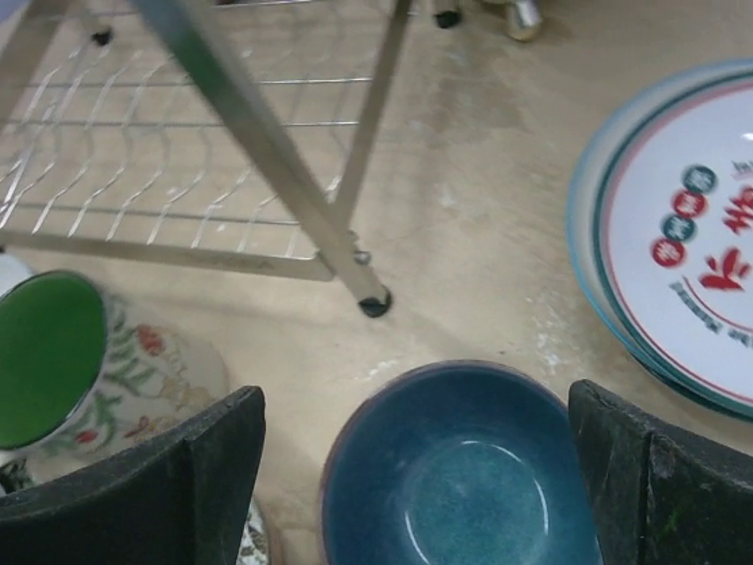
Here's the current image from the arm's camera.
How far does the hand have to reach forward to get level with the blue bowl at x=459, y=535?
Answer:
16 millimeters
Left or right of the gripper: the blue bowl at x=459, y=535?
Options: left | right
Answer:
right
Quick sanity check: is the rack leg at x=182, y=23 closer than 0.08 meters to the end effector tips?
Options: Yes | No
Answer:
No
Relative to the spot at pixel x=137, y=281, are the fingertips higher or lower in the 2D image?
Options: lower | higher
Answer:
lower
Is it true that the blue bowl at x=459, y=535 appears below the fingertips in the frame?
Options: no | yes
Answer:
yes
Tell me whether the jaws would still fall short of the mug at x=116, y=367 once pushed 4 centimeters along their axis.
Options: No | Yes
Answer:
Yes
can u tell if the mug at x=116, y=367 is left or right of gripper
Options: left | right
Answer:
left
